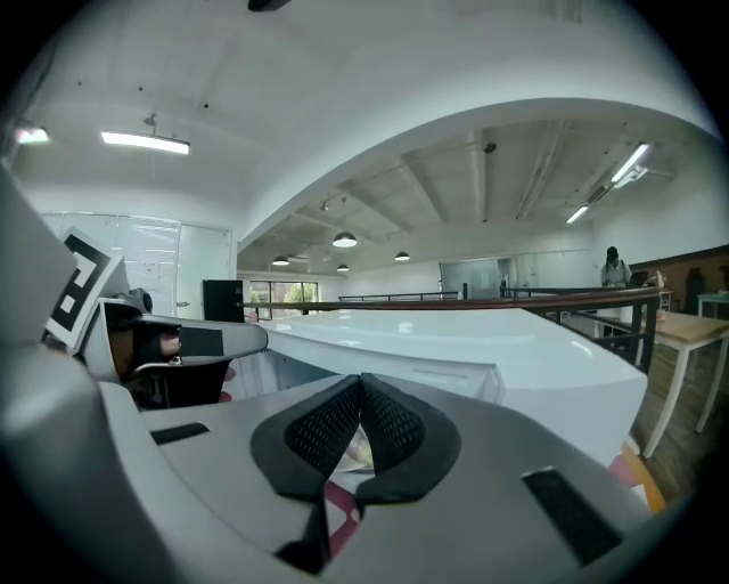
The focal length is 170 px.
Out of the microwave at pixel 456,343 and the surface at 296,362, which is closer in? the microwave at pixel 456,343
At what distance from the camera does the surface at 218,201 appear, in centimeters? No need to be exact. 258 cm
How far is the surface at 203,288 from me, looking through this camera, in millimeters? 1271 mm
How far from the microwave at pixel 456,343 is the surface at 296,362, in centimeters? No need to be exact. 33 cm
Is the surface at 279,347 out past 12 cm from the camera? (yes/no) yes
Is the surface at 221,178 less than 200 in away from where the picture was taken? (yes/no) yes
